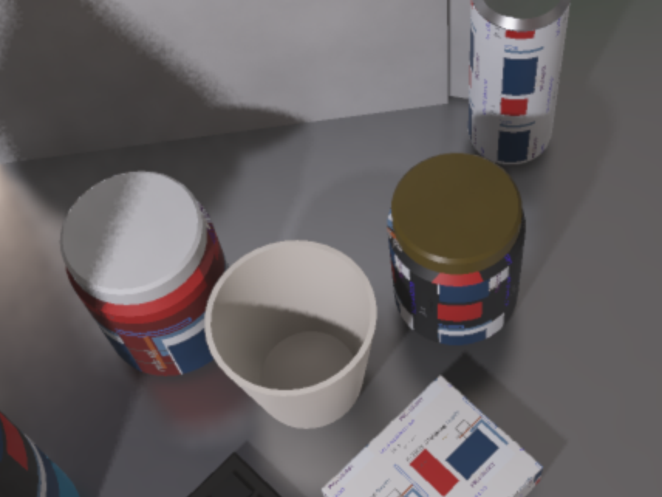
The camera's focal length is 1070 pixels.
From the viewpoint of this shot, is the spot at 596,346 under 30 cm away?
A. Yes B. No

B

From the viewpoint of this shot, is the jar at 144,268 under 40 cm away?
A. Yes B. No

B

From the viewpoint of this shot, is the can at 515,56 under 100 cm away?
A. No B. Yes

B

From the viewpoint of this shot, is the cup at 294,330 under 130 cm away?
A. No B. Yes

B

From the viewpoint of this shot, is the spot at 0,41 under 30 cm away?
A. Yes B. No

B

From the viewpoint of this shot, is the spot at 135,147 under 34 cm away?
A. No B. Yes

A

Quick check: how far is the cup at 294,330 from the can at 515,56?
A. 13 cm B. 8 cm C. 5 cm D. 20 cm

D

